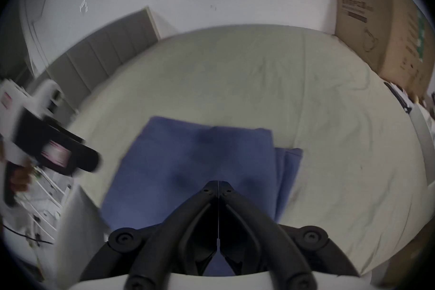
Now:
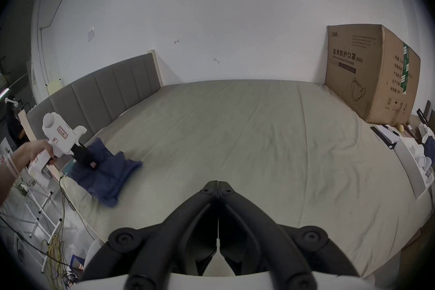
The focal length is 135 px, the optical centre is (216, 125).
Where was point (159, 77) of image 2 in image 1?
[155, 30]
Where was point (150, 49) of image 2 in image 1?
[144, 5]
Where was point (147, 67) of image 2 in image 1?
[142, 22]
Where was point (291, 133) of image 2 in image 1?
[287, 64]
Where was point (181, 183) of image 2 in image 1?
[153, 113]
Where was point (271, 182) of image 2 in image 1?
[253, 107]
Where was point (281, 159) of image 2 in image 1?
[271, 85]
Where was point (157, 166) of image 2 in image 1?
[136, 101]
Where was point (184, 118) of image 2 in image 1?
[172, 58]
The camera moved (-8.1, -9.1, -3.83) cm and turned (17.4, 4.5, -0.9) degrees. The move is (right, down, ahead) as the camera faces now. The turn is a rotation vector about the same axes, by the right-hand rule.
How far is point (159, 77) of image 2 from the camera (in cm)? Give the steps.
In image 1: (155, 30)
Lens distortion: too large to triangulate
Estimated depth ≈ 119.8 cm
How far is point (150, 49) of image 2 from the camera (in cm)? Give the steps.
In image 1: (144, 5)
Lens distortion: too large to triangulate
Estimated depth ≈ 107.3 cm
